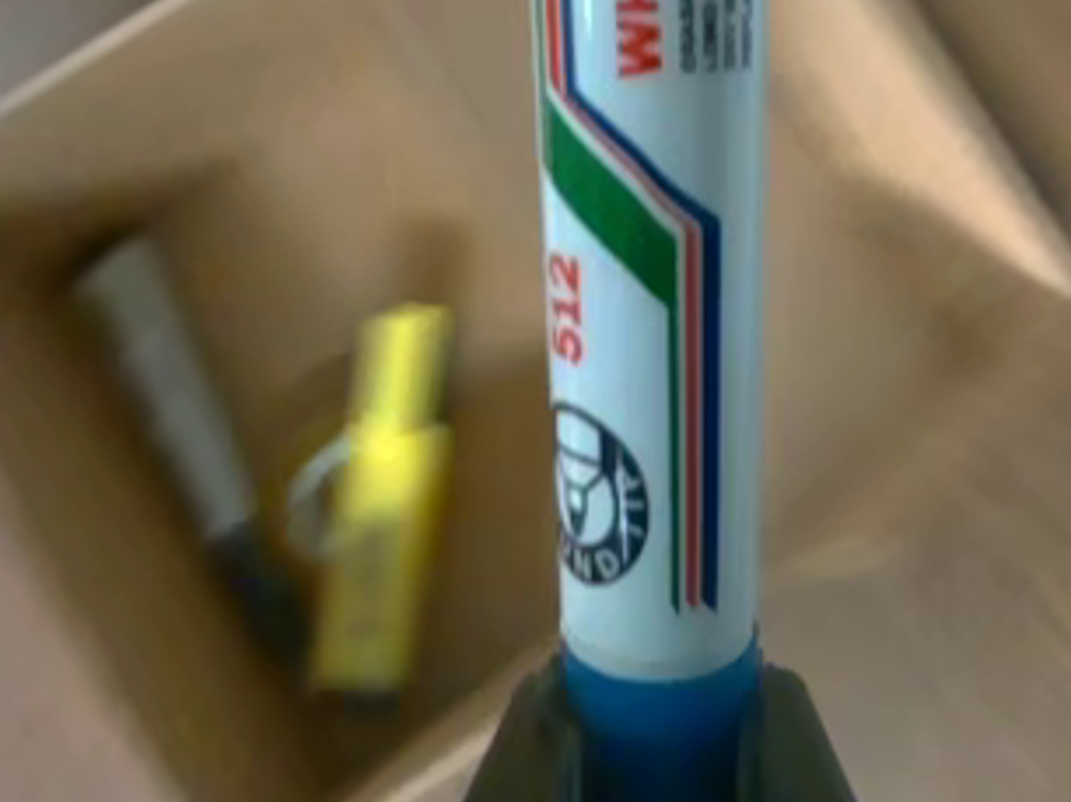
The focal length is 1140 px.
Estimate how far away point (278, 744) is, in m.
0.318
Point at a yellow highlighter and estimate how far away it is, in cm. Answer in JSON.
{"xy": [372, 541], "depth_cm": 34.2}
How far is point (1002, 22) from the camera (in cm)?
38.2
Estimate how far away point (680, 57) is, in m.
0.066
